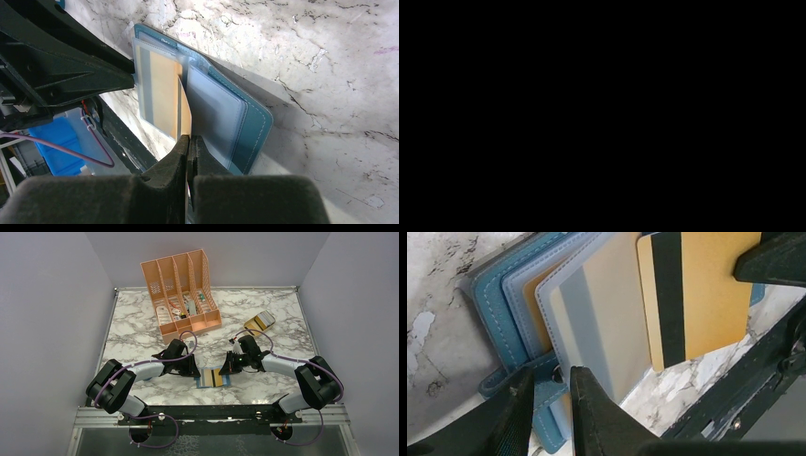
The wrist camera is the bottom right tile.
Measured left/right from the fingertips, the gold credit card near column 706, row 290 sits 70 millimeters to the right.
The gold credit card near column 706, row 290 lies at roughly 184 millimeters from the camera.
